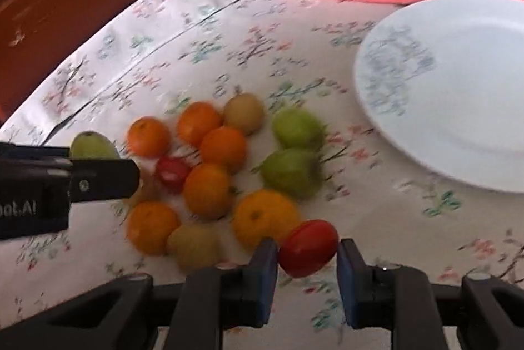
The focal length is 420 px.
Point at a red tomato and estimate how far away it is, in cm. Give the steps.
Location: (311, 244)
Edges: (292, 231), (325, 265)
Size in pixels = √((325 - 292)² + (265 - 231)²) = 47 px
Actual size ≈ 1.6 cm
Depth = focal length · actual size / size in pixels = 420 · 1.6 / 47 = 14.3 cm
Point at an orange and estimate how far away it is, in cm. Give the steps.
Location: (265, 214)
Edges: (240, 243), (285, 195)
Size in pixels = √((285 - 240)² + (243 - 195)²) = 66 px
Actual size ≈ 3.4 cm
Depth = focal length · actual size / size in pixels = 420 · 3.4 / 66 = 21.6 cm
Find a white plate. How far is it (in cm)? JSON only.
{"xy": [499, 94], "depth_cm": 25.7}
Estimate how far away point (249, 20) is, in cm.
37.8
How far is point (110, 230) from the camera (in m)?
0.248
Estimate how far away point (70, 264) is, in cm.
23.6
